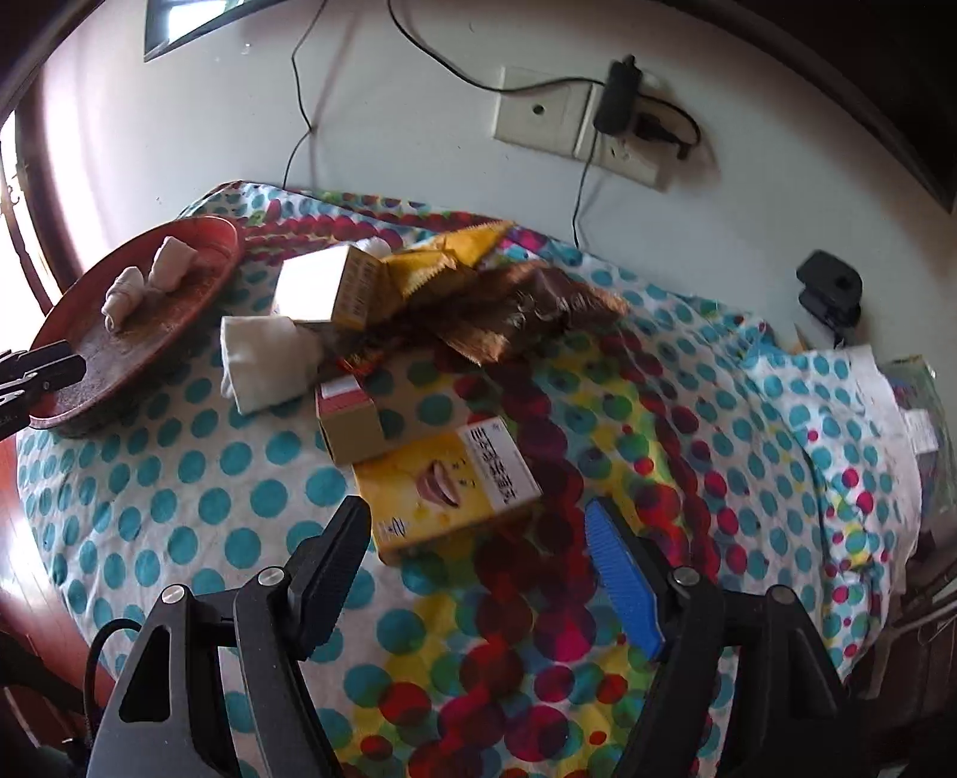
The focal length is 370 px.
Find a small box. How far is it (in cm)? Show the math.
Location: (349, 428)
Edge pixels: (320, 429), (377, 410)
Span in the image = sqrt((377 - 320)^2 + (429 - 410)^2) = 60 px
True span: about 2.9 cm
Depth = focal length * true span / span in the image = 370 * 2.9 / 60 = 17.9 cm
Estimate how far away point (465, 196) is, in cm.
37.0
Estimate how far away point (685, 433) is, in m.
0.26
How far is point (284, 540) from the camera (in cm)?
17.5
